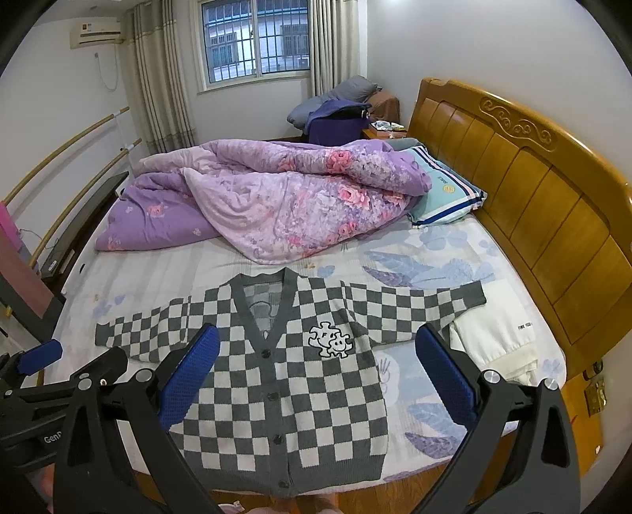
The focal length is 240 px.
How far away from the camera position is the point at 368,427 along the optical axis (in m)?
0.466

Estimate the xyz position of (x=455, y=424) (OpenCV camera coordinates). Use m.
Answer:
(0.358, 0.428, 0.439)

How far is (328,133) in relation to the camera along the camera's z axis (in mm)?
1934

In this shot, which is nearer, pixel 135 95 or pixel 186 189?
pixel 186 189

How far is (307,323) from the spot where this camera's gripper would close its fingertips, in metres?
0.567

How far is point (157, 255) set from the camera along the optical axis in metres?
0.898

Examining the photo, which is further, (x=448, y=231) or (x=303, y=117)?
(x=303, y=117)

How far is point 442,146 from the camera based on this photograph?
1.165m

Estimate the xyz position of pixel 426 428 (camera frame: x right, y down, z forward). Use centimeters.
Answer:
(27.5, 42.2, 45.1)

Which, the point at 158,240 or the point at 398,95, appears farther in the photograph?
the point at 398,95

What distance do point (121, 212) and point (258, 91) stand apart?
233.9 centimetres

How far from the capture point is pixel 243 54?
2.193 metres

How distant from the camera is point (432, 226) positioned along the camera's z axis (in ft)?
3.129

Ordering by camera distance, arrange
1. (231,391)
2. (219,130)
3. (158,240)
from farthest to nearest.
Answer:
(219,130), (158,240), (231,391)

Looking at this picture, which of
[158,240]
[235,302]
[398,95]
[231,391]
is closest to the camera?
[231,391]

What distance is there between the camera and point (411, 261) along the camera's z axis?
839 mm

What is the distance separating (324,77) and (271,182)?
226.6cm

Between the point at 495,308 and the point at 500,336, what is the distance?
3.43 inches

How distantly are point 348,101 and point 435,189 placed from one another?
143.6 cm

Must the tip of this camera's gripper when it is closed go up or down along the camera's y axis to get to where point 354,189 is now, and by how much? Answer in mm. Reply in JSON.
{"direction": "up", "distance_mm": 290}

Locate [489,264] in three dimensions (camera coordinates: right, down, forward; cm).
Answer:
(67.7, 2.7, 77.9)

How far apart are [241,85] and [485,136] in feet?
8.996

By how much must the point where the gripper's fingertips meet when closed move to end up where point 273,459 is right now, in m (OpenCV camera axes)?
(-0.097, 0.422, 0.279)

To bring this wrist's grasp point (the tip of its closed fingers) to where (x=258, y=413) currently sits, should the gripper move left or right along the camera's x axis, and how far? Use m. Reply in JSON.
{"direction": "left", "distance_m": 0.139}

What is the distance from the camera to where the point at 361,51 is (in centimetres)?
216.8

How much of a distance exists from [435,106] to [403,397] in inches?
60.35

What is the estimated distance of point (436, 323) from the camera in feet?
2.060
